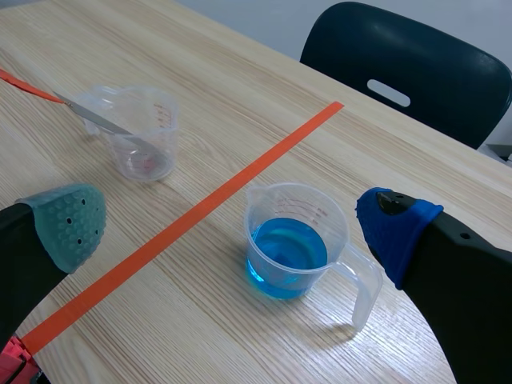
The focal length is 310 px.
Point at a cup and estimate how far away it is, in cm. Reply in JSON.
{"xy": [280, 208], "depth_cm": 32.1}
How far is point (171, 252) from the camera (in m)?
0.339
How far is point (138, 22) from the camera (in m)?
0.675
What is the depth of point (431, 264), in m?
0.085
